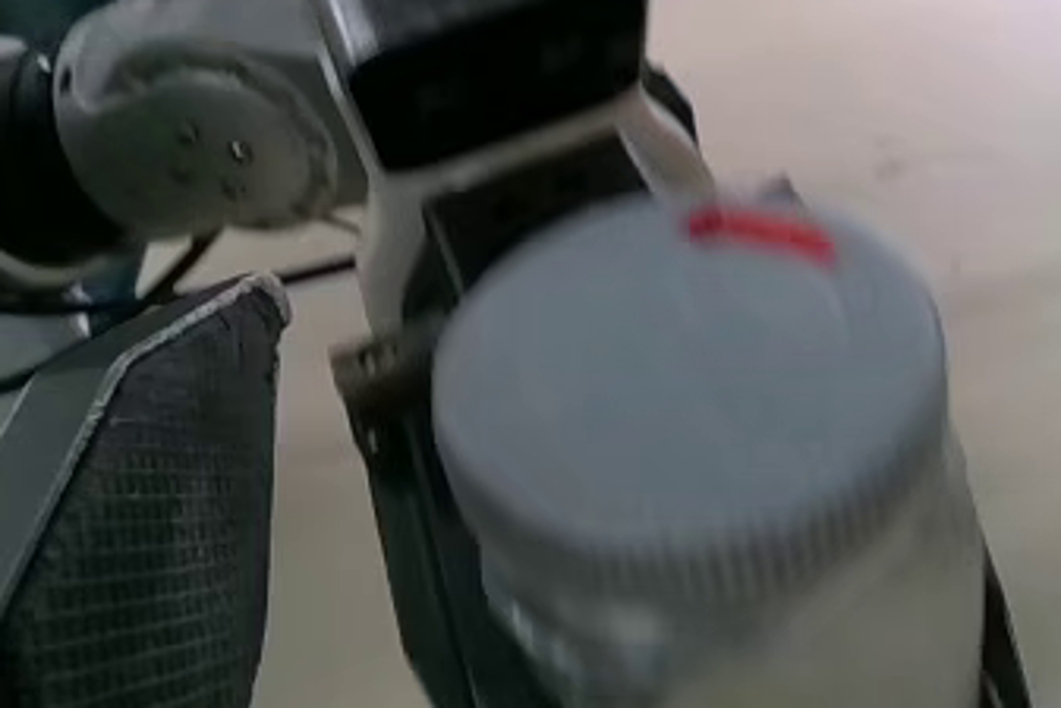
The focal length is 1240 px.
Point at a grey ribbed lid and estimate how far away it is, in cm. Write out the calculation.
Pixel: (684, 410)
Edge pixels: (434, 390), (944, 411)
Size in pixels = sqrt((944 - 434)^2 + (411 - 390)^2) = 510 px
Actual size ≈ 4.3 cm
Distance = focal length * actual size / size in pixels = 1240 * 4.3 / 510 = 10.5 cm
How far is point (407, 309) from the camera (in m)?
0.20
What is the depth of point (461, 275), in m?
0.18
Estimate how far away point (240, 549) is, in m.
0.09
